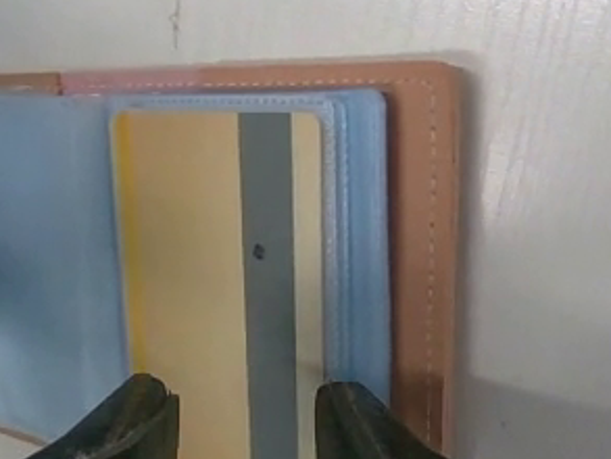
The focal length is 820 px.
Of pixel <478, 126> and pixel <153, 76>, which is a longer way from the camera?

pixel <153, 76>

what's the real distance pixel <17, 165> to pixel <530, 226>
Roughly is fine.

127mm

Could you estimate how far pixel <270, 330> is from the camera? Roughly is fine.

177mm

